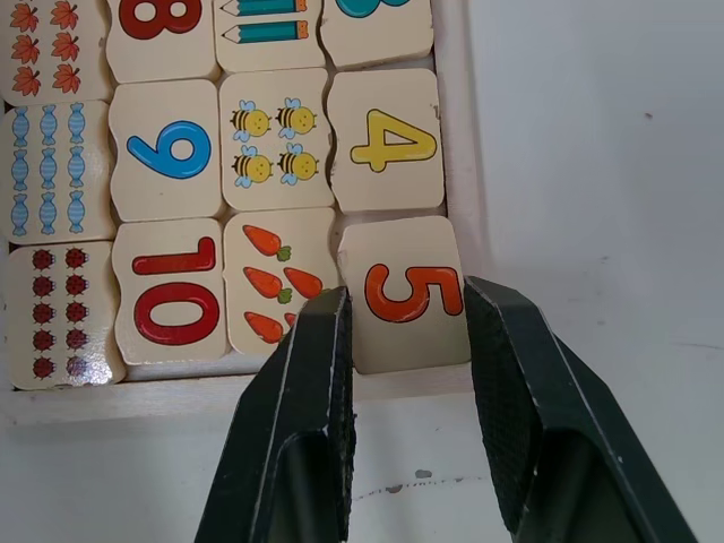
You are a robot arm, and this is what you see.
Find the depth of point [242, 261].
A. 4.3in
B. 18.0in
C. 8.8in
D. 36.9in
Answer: A
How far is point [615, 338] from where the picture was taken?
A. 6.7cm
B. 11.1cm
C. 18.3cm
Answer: B
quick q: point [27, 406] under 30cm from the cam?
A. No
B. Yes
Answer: B
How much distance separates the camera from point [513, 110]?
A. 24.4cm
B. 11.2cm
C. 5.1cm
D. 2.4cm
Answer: B
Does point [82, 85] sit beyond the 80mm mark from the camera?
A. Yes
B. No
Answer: A
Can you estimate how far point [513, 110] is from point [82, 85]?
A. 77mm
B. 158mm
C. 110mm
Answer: C
